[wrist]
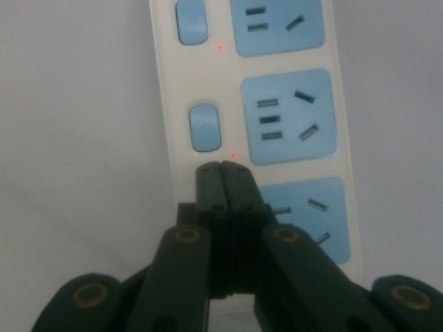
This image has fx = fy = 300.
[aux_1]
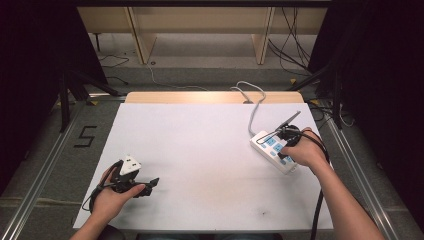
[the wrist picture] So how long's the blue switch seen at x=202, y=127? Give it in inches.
0.7
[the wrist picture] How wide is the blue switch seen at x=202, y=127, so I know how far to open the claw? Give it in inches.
0.4
